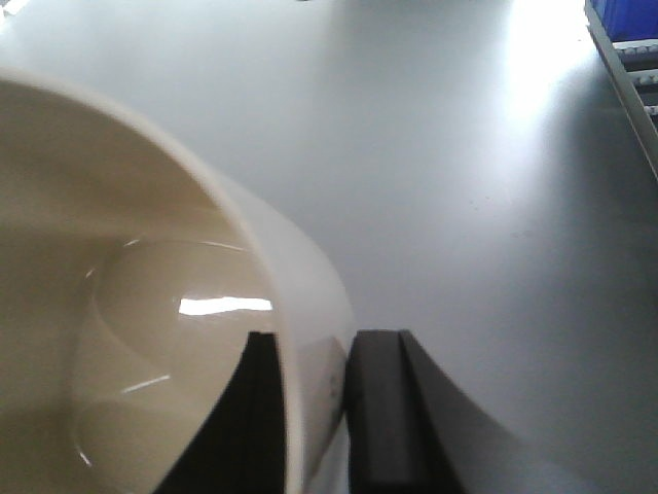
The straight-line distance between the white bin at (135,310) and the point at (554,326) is 46 inches.
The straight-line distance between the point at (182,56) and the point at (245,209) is 87 inches.
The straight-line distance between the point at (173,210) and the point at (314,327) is 3 inches.
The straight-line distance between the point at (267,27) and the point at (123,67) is 24 inches.
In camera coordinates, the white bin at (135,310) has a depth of 6 inches.
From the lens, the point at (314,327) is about 4 inches away.
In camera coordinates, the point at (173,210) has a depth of 6 inches.
